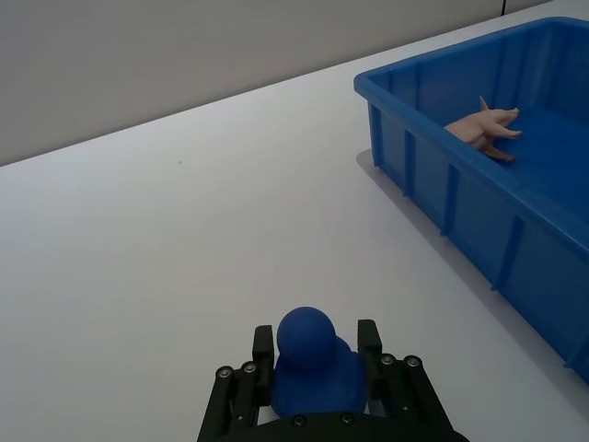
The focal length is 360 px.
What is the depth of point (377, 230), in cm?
23.4
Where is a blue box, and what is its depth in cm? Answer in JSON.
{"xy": [516, 216], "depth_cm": 14.6}
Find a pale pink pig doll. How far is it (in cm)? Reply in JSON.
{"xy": [477, 129], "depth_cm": 24.9}
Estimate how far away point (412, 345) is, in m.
0.17
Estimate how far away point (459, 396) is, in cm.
15.3
